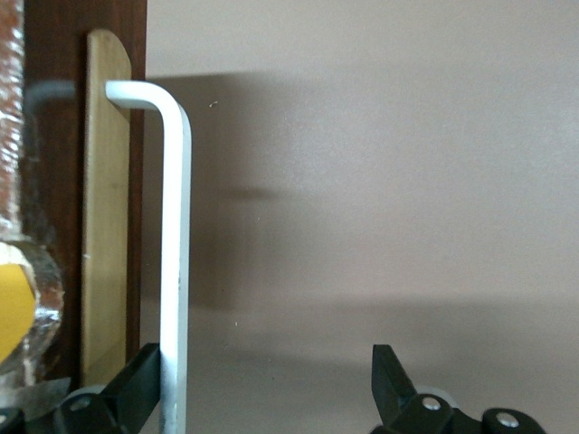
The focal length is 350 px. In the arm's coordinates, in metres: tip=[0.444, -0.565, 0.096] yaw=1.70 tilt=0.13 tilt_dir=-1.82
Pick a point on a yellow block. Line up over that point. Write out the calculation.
Yellow block: pixel (16, 297)
Going straight down, the gripper lands at: (296, 296)
Offset right in the picture ≈ -0.078 m
Offset up in the picture ≈ 0.038 m
Picture right, in the arm's axes = (cos(yaw), sin(yaw)) = (cos(1.70), sin(1.70)) = (-0.129, 0.992)
Picture up, in the arm's axes = (-sin(yaw), cos(yaw)) = (-0.992, -0.129)
Move = offset right × picture right + offset up × picture up = -0.078 × (-0.129, 0.992) + 0.038 × (-0.992, -0.129) = (-0.028, -0.082) m
Target = tip + move = (0.444, -0.565) + (-0.028, -0.082) = (0.416, -0.647) m
Length of the move = √((-0.028)² + (-0.082)²) = 0.087 m
Already lined up (within 0.02 m)? 0.087 ≥ 0.02, so no
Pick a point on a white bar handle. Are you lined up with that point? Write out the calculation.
White bar handle: pixel (128, 94)
Going straight down, the gripper lands at: (296, 296)
Offset right in the picture ≈ -0.052 m
Offset up in the picture ≈ 0.116 m
Picture right, in the arm's axes = (cos(yaw), sin(yaw)) = (cos(1.70), sin(1.70)) = (-0.129, 0.992)
Picture up, in the arm's axes = (-sin(yaw), cos(yaw)) = (-0.992, -0.129)
Move = offset right × picture right + offset up × picture up = -0.052 × (-0.129, 0.992) + 0.116 × (-0.992, -0.129) = (-0.108, -0.067) m
Target = tip + move = (0.444, -0.565) + (-0.108, -0.067) = (0.336, -0.632) m
Length of the move = √((-0.108)² + (-0.067)²) = 0.127 m
Lined up (within 0.02 m)? 0.127 ≥ 0.02, so no
